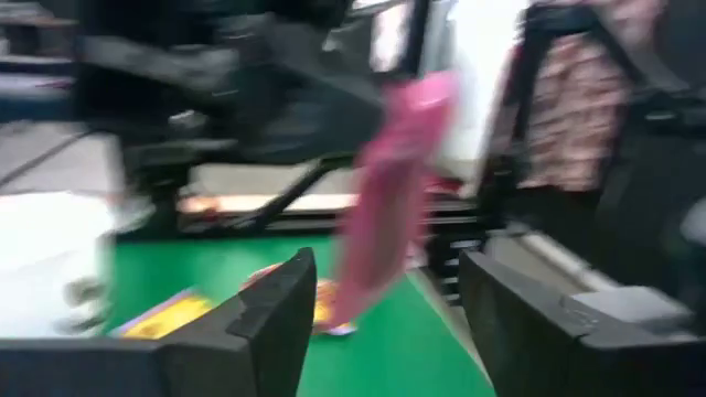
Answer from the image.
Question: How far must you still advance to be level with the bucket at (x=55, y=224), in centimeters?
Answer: 23.1

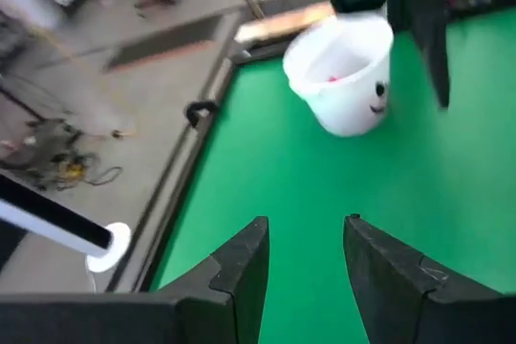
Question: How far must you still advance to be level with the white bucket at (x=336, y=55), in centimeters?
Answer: 41.4

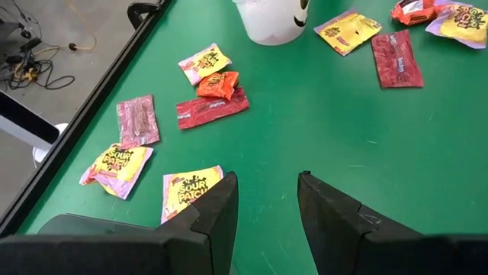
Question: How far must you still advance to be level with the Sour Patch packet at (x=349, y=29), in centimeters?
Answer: 35.4

